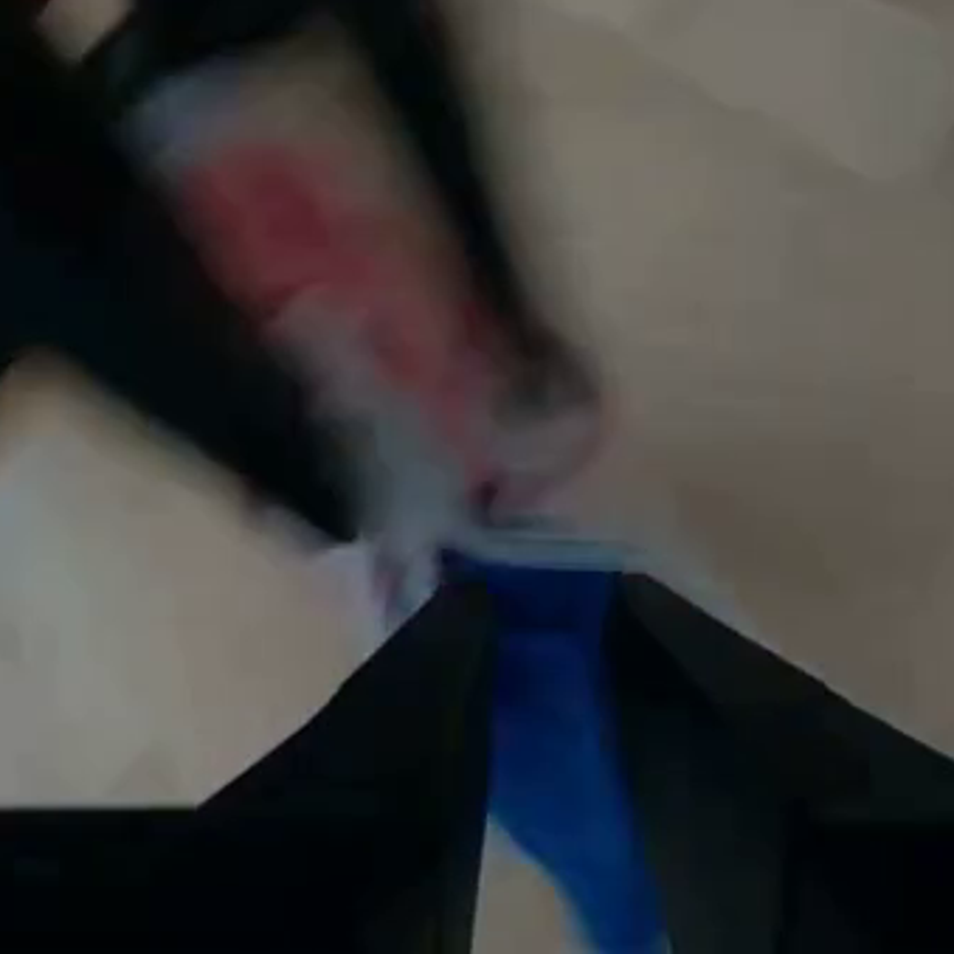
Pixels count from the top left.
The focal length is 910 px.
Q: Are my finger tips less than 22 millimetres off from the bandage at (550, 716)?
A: yes
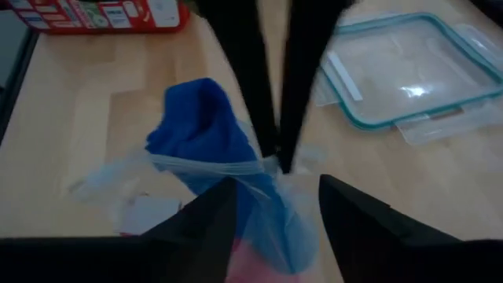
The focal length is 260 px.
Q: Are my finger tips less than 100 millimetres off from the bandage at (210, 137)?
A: yes
